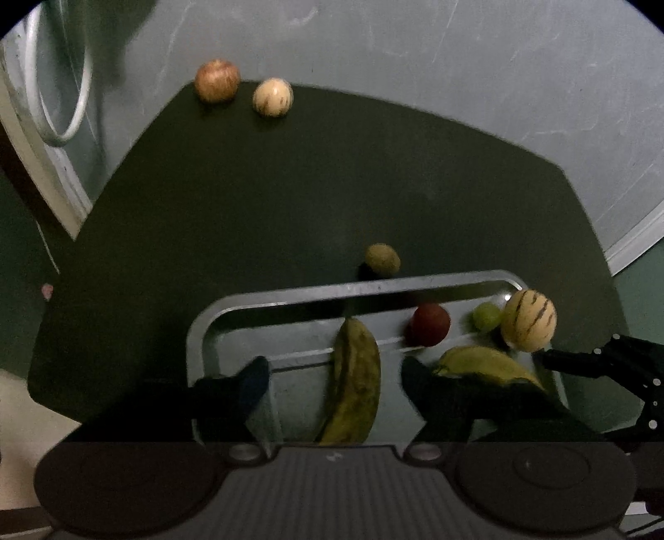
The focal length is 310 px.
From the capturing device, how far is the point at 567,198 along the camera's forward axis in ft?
1.287

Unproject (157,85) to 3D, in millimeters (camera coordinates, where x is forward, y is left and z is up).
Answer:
(363, 292, 328)

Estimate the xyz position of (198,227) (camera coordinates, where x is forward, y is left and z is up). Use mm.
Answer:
(241, 116, 49)

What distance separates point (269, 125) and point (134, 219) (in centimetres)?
18.9

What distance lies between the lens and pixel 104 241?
21.8cm

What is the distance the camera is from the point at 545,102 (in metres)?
0.350

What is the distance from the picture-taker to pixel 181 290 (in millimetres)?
213

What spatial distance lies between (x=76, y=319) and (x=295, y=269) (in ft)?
0.626

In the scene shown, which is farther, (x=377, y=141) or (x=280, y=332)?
(x=377, y=141)

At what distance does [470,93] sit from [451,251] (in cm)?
29.5

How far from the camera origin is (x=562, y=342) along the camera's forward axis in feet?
0.831

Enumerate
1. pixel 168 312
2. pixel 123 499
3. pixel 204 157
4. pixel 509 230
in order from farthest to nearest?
pixel 509 230, pixel 204 157, pixel 168 312, pixel 123 499

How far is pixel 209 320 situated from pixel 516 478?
0.188 metres

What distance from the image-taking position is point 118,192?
244 millimetres

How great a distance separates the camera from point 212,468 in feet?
0.168

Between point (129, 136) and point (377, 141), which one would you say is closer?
point (377, 141)

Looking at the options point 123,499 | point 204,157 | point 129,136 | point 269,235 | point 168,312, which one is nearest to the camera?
point 123,499

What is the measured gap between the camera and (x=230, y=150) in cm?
29.1

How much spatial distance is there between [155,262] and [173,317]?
0.053 m

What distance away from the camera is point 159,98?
1.270ft

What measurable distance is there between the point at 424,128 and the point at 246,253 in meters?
0.310

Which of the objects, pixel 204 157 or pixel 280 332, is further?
pixel 204 157

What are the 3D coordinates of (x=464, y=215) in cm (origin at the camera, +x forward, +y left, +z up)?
(30.5, -13.9, 7.5)
